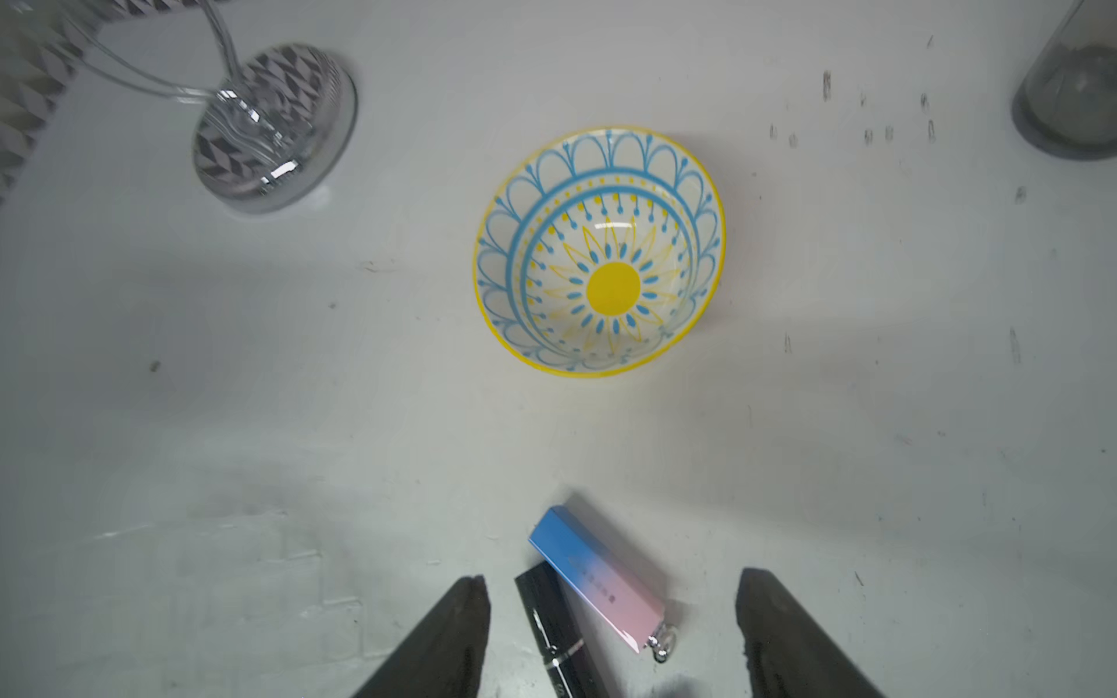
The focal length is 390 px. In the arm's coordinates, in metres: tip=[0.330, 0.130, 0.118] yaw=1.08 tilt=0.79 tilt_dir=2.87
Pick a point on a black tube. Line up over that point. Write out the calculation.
Black tube: pixel (547, 628)
Where the gripper would land: (645, 543)
Error right in the picture ≈ -0.048 m
Error up in the picture ≈ -0.036 m
Picture right, in the arm's axes = (cos(yaw), sin(yaw)) = (cos(1.08), sin(1.08)) = (0.471, 0.882)
Picture up, in the arm's axes = (-sin(yaw), cos(yaw)) = (-0.882, 0.471)
Move = error right × picture right + error up × picture up = -0.048 × (0.471, 0.882) + (-0.036) × (-0.882, 0.471) = (0.009, -0.059) m
New position = tip + move = (0.330, 0.130) + (0.009, -0.059) = (0.339, 0.071) m
Distance to move = √(0.009² + (-0.059)²) = 0.060 m
Lined up already (within 0.02 m)? 0.060 ≥ 0.02, so no
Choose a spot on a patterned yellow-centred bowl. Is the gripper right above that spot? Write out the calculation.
Patterned yellow-centred bowl: pixel (602, 250)
Where the gripper would land: (645, 543)
Error right in the picture ≈ -0.017 m
Error up in the picture ≈ 0.145 m
Picture right, in the arm's axes = (cos(yaw), sin(yaw)) = (cos(1.08), sin(1.08)) = (0.471, 0.882)
Picture up, in the arm's axes = (-sin(yaw), cos(yaw)) = (-0.882, 0.471)
Move = error right × picture right + error up × picture up = -0.017 × (0.471, 0.882) + 0.145 × (-0.882, 0.471) = (-0.136, 0.053) m
New position = tip + move = (0.330, 0.130) + (-0.136, 0.053) = (0.194, 0.183) m
Distance to move = √((-0.136)² + 0.053²) = 0.146 m
Lined up (within 0.02 m)? 0.146 ≥ 0.02, so no
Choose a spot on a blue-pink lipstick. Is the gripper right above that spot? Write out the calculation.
Blue-pink lipstick: pixel (596, 579)
Where the gripper would land: (645, 543)
Error right in the picture ≈ -0.023 m
Error up in the picture ≈ -0.014 m
Picture right, in the arm's axes = (cos(yaw), sin(yaw)) = (cos(1.08), sin(1.08)) = (0.471, 0.882)
Picture up, in the arm's axes = (-sin(yaw), cos(yaw)) = (-0.882, 0.471)
Move = error right × picture right + error up × picture up = -0.023 × (0.471, 0.882) + (-0.014) × (-0.882, 0.471) = (0.002, -0.027) m
New position = tip + move = (0.330, 0.130) + (0.002, -0.027) = (0.332, 0.103) m
Distance to move = √(0.002² + (-0.027)²) = 0.027 m
Lined up (within 0.02 m)? 0.027 ≥ 0.02, so no
